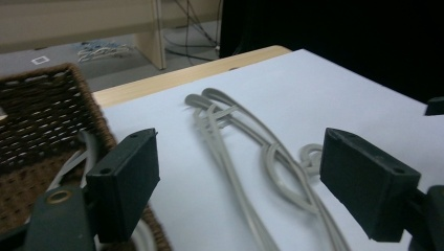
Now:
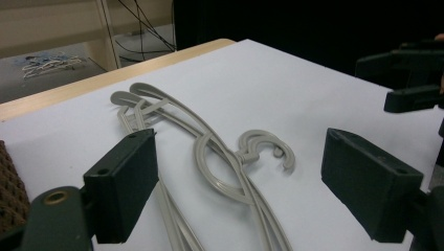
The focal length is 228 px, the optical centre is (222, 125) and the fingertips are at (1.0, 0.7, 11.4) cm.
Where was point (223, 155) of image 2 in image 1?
[289, 165]
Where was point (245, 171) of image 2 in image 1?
[310, 183]
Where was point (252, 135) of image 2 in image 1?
[313, 149]
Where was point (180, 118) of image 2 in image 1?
[246, 125]
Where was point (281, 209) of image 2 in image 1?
[343, 222]
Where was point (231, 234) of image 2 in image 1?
[299, 238]
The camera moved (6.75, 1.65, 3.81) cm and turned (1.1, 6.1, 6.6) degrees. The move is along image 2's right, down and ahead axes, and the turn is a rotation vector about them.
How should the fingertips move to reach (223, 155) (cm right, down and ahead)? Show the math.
Same point in image 1: (289, 165)
Lens distortion: small
Corrected for the turn = (289, 165) rotated by (-1.1, -6.1, -6.6) degrees = (268, 162)
Shift in x = 268 - 223 = 45 px
Pixels from centre = 268 - 222 = 46 px
Depth = (focal length · move right - pixels from centre · move ahead) / shift = (228 · 6.75 - 46 · 3.81) / 45 = (1539 - 175.26) / 45 = 1363.74 / 45 = 30.3 cm
Right of the camera = (x - centre x) · depth / focal length = (223 - 222) · 30.3 / 228 = 0.1 cm
Down from the camera = (y - centre y) · depth / focal length = (155 - 125) · 30.3 / 228 = 4.0 cm
From the fingertips = (right, down, depth) - fingertips = (0.1, 4.0, 30.3) - (1.0, 0.7, 11.4) = (-0.9, 3.3, 18.9) cm
Would closing now pinch that exact spot? no
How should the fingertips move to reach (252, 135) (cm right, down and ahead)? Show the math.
Same point in image 1: (313, 149)
Lens distortion: small
Corrected for the turn = (313, 149) rotated by (-1.1, -6.1, -6.6) degrees = (288, 144)
Shift in x = 288 - 252 = 36 px
Pixels from centre = 288 - 222 = 66 px
Depth = (focal length · move right - pixels from centre · move ahead) / shift = (228 · 6.75 - 66 · 3.81) / 36 = (1539 - 251.46) / 36 = 1287.54 / 36 = 35.8 cm
Right of the camera = (x - centre x) · depth / focal length = (252 - 222) · 35.8 / 228 = 4.7 cm
Down from the camera = (y - centre y) · depth / focal length = (135 - 125) · 35.8 / 228 = 1.6 cm
From the fingertips = (right, down, depth) - fingertips = (4.7, 1.6, 35.8) - (1.0, 0.7, 11.4) = (3.7, 0.9, 24.4) cm
Would closing now pinch that exact spot? no
